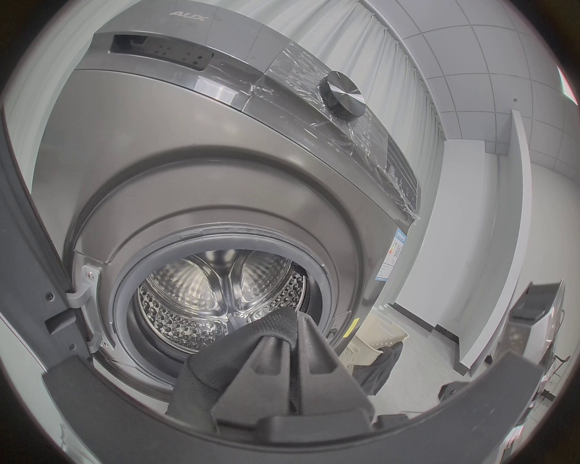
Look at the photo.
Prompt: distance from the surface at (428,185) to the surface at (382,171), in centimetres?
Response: Around 209.4cm.

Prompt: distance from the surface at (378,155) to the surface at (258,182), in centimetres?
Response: Around 16.8cm.

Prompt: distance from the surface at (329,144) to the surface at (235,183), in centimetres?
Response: Around 10.5cm.

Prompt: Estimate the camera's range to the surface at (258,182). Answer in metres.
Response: Around 0.146m.

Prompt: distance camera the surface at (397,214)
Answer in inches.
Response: Around 9.9in.

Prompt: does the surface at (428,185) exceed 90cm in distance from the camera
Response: Yep.

